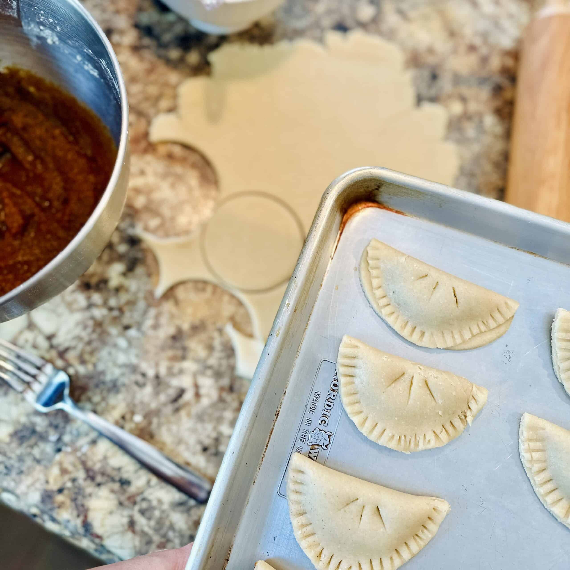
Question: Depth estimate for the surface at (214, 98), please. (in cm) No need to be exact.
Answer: 67 centimeters

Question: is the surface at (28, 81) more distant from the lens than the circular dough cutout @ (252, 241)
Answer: nope

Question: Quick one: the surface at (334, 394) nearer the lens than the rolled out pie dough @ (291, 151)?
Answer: yep

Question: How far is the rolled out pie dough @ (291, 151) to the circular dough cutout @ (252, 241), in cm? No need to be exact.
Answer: 10 centimeters

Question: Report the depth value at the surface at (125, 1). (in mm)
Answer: 670 millimeters

